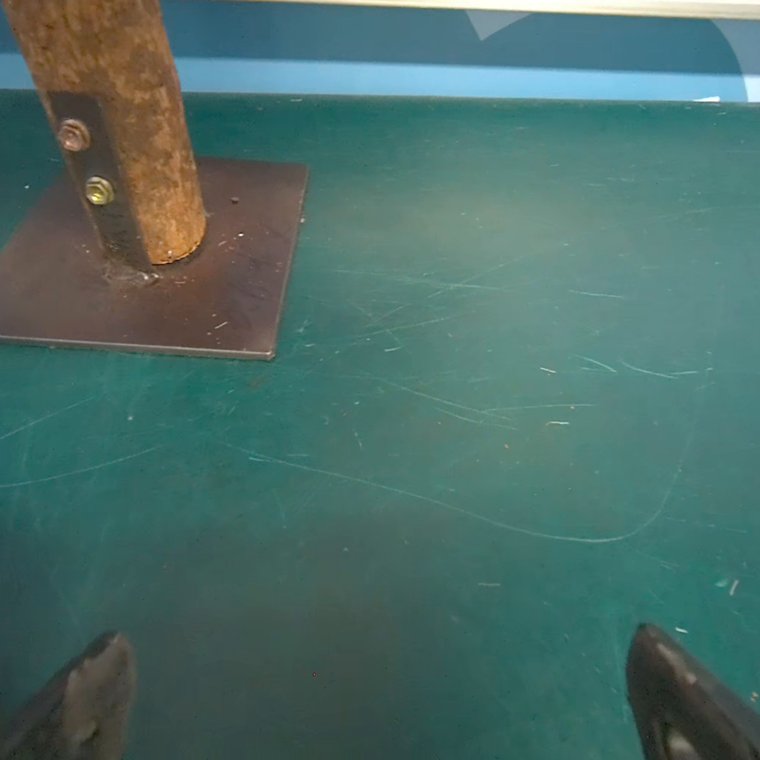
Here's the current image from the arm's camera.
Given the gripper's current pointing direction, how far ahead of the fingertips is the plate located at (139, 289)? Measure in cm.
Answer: 15.7cm
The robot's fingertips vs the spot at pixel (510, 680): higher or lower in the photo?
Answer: higher
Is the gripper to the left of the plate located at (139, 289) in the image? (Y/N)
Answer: N
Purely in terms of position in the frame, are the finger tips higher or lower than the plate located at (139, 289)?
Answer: lower
